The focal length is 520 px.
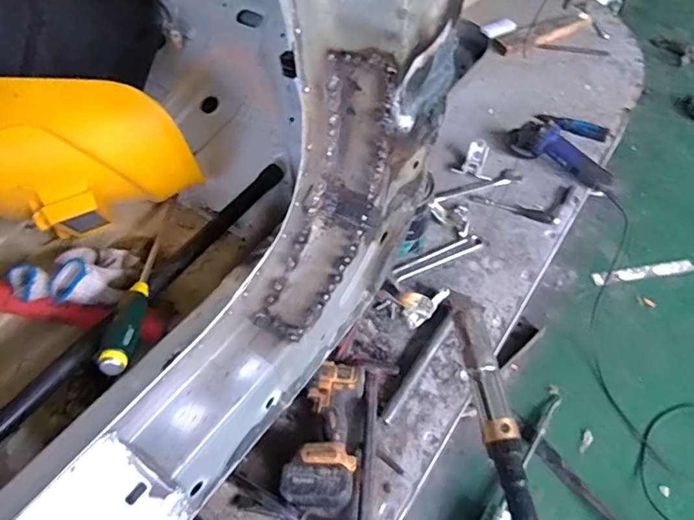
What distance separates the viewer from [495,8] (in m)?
1.93

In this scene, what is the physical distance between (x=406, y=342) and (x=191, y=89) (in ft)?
2.10

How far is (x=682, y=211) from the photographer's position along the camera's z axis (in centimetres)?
205.2

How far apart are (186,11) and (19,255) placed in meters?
0.53

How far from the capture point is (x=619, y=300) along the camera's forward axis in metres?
1.78

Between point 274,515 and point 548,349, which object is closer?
point 274,515

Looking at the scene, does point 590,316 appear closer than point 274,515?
No

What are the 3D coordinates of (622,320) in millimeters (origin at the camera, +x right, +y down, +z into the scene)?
(917, 202, 1725)

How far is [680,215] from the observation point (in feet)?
6.67

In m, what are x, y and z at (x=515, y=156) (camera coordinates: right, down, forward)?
(0.460, -0.282, 1.412)

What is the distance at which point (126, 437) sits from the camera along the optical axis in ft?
1.57

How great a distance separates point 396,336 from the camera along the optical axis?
1.08m

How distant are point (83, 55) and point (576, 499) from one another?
60.14 inches

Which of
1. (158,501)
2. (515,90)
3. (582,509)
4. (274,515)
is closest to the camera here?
(158,501)

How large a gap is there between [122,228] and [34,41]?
0.35 m

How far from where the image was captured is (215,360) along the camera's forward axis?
536mm

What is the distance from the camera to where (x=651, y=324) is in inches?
67.17

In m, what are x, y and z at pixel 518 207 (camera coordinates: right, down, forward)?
(0.430, -0.133, 1.299)

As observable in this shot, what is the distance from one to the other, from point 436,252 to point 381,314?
0.22 metres

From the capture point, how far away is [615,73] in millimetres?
1669

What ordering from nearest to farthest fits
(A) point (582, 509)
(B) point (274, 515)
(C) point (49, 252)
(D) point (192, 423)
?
(D) point (192, 423)
(C) point (49, 252)
(B) point (274, 515)
(A) point (582, 509)

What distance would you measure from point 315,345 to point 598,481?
116.1cm

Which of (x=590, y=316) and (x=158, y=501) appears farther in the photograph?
(x=590, y=316)
